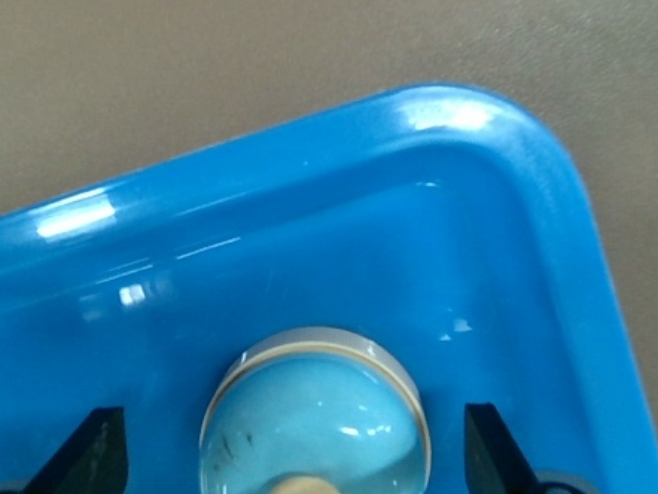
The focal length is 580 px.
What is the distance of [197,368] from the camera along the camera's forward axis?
0.173m

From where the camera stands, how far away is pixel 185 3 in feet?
0.528

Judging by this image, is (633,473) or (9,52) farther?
(9,52)

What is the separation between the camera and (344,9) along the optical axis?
15.9 centimetres

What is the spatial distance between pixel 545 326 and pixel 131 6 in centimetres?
14.3

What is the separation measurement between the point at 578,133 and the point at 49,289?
0.158 m

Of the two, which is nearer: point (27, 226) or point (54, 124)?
point (27, 226)

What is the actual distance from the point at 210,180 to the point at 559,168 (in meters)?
0.080

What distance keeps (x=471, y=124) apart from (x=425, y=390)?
0.081 m

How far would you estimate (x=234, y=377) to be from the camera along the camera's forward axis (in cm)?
15.8

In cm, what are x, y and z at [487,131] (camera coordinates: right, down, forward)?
(3.6, -2.6, 12.9)

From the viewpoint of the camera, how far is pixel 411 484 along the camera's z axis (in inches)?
5.67

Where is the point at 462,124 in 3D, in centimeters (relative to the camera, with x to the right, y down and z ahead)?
(3.0, -2.8, 12.9)

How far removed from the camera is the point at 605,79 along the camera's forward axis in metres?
0.158

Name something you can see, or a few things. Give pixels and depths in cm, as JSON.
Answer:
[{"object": "tray", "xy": [299, 217], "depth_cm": 16.3}, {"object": "light blue bell", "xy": [316, 442], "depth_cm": 13.7}]

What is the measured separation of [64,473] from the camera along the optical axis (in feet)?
0.393

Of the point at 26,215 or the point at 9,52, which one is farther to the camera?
the point at 9,52

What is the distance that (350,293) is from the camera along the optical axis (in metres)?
0.167
